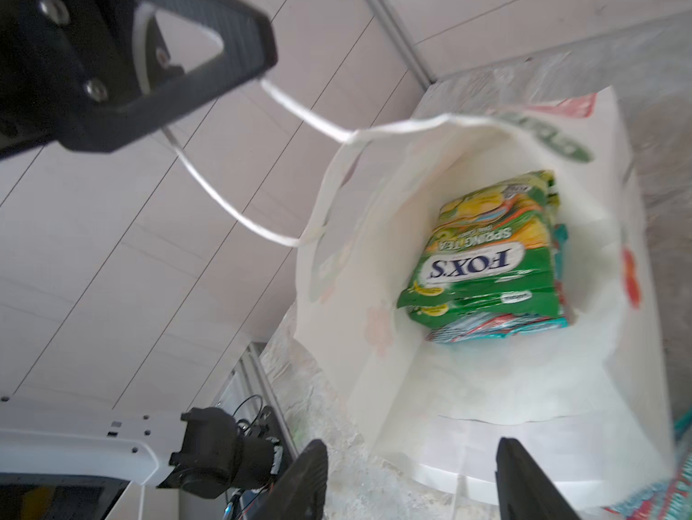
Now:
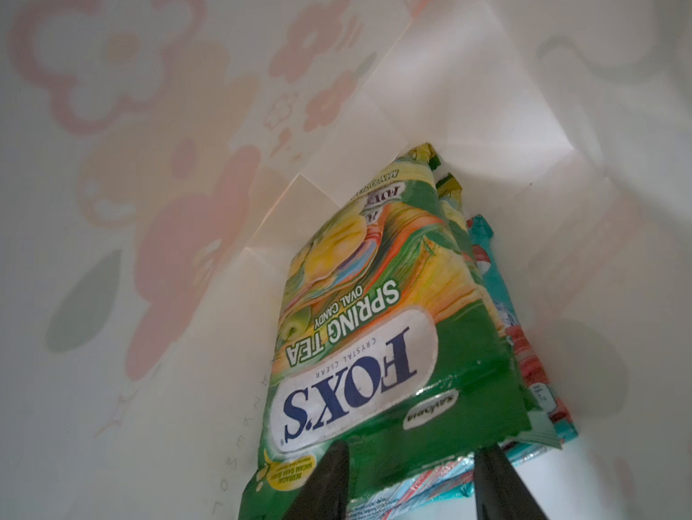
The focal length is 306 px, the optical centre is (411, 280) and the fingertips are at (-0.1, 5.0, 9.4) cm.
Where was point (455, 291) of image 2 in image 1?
[539, 240]
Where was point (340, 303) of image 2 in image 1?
[476, 230]
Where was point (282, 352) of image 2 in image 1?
[434, 243]
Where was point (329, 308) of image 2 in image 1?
[469, 231]
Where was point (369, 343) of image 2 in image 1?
[487, 251]
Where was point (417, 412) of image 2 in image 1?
[504, 279]
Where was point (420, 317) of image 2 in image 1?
[518, 246]
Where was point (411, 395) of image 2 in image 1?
[503, 273]
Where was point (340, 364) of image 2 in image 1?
[468, 256]
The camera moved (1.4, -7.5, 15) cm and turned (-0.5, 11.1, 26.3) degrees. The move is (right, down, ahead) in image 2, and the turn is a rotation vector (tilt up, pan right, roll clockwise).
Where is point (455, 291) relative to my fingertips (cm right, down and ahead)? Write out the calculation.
Same point in image 1: (539, 240)
Lens distortion: small
With the camera's turn undone = (539, 240) rotated by (0.5, -11.1, -26.3) degrees = (447, 202)
Disparity in y = 202 − 291 = -89 px
Pixels from centre = 202 − 280 = -78 px
Depth = (focal length × move down − pixels from centre × move ahead) ÷ disparity = (306 × (-7.5) − (-78) × 15) ÷ (-89) = (-2295 − (-1170)) ÷ (-89) = -1125 ÷ (-89) = 12.6 cm
Right of the camera = (x − centre x) × depth ÷ focal length = (455 − 411) × 12.6 ÷ 306 = 1.8 cm
Down from the camera = (y − centre y) × depth ÷ focal length = (291 − 280) × 12.6 ÷ 306 = 0.5 cm
From the fingertips = (right, down, depth) − fingertips = (1.8, 0.5, 12.6) − (-0.1, 5.0, 9.4) = (1.9, -4.5, 3.2) cm
If I closed now, would that point be between the fingertips? no
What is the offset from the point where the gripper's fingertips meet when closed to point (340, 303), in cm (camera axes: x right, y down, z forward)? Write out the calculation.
Same point in image 1: (476, 230)
Lens distortion: small, but non-square pixels can throw off triangulation
Depth ≈ 16.5 cm
Right of the camera = (x − centre x) × depth ÷ focal length = (340 − 411) × 16.5 ÷ 306 = -3.8 cm
Down from the camera = (y − centre y) × depth ÷ focal length = (303 − 280) × 16.5 ÷ 306 = 1.2 cm
From the fingertips = (right, down, depth) − fingertips = (-3.8, 1.2, 16.5) − (-0.1, 5.0, 9.4) = (-3.7, -3.8, 7.1) cm
If I closed now, would that point be between the fingertips? no
